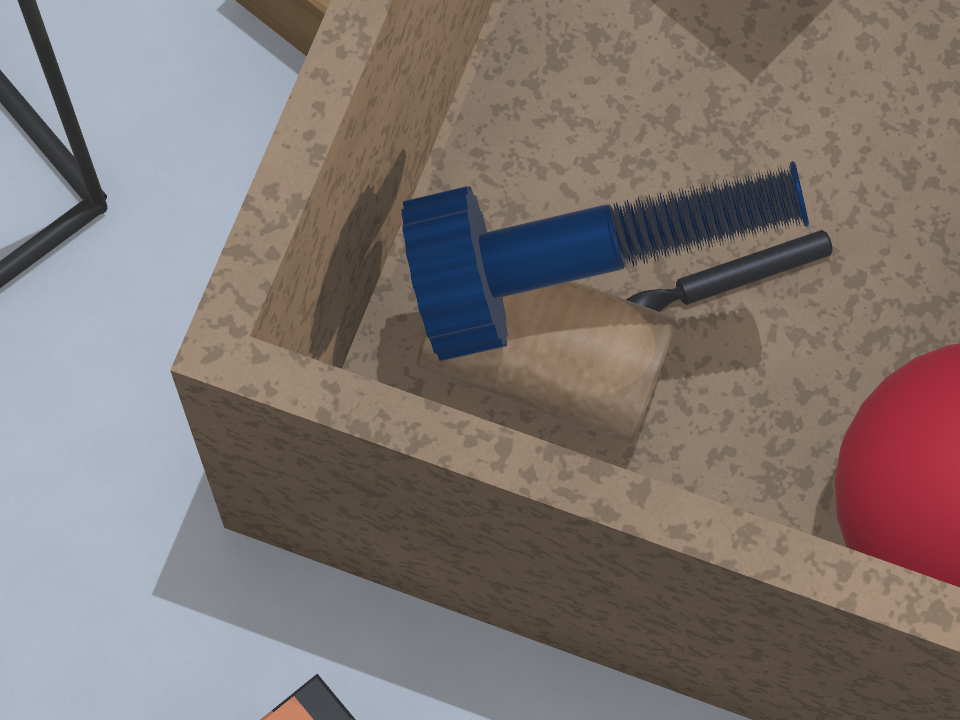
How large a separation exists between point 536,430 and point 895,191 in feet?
0.37

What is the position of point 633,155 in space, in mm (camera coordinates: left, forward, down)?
(-40, 691, -53)

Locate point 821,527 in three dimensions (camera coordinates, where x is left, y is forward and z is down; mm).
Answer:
(-85, 658, 41)

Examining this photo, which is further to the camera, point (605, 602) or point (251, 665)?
point (251, 665)

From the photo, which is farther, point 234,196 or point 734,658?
point 234,196

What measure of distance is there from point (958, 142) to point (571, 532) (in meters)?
0.20

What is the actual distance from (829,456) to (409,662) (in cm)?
11.7

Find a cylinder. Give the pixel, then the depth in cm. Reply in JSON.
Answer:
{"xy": [570, 358], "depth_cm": 63.4}

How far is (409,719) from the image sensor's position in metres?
0.65

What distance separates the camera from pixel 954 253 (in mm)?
682

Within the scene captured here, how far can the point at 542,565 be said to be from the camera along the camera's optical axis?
583 mm

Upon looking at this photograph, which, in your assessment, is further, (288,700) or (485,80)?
(485,80)

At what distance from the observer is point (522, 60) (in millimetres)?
700

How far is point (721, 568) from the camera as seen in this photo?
535mm

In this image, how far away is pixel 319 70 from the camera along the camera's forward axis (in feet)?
1.87

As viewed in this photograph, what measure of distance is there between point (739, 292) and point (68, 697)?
0.20 m

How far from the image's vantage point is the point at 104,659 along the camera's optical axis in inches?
25.59

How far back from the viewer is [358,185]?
0.61m
